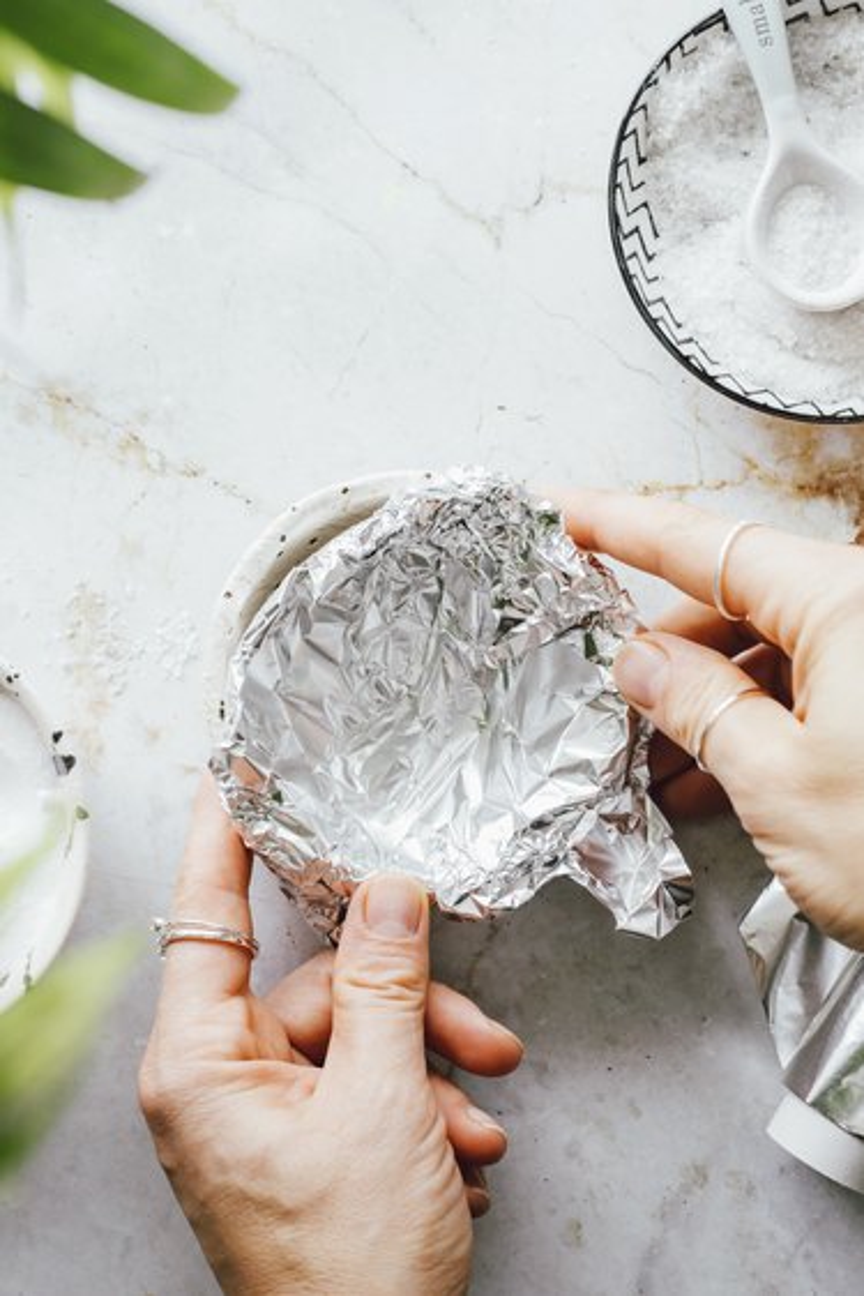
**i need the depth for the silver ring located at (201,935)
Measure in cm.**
36.6 centimeters

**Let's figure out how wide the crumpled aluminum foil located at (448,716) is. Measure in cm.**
8.9 centimeters

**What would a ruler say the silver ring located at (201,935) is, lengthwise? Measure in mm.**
20 millimeters

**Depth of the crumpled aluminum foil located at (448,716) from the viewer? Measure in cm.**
39.3 centimeters

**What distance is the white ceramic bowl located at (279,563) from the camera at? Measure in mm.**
376 millimeters

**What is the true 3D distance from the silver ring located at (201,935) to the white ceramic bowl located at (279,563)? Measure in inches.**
2.9 inches

